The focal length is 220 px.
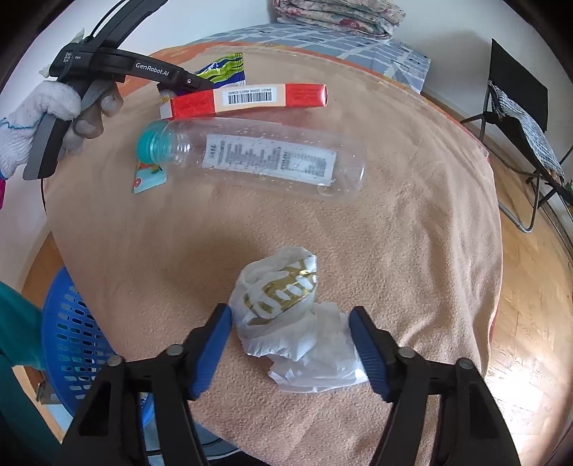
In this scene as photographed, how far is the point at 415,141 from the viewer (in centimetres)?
22.1

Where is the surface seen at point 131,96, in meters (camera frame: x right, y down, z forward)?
(-0.303, -0.295, 0.264)

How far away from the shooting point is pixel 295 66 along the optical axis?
0.288 meters

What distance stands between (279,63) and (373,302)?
0.405m

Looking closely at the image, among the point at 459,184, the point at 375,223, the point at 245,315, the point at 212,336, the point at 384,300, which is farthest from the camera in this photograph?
the point at 459,184

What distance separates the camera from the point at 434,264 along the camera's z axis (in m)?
0.159

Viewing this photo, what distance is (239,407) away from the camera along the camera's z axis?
0.116 m

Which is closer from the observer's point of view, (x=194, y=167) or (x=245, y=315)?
(x=245, y=315)

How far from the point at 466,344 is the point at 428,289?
0.214 ft

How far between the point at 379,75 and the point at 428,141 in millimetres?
291

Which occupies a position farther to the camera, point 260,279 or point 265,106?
point 265,106

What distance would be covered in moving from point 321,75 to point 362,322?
36.8 centimetres

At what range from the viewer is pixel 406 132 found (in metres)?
0.227

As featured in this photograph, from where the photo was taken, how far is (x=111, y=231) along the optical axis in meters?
0.156

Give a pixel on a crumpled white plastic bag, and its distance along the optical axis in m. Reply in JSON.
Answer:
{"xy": [279, 297], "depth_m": 0.104}

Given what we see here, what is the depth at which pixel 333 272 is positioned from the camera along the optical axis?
15.2 cm

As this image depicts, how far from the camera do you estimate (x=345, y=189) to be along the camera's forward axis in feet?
0.594

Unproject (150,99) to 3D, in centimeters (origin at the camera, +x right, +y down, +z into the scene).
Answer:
(-22.9, -24.7, 24.6)

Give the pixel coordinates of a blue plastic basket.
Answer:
(72, 333)

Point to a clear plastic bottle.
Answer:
(258, 157)
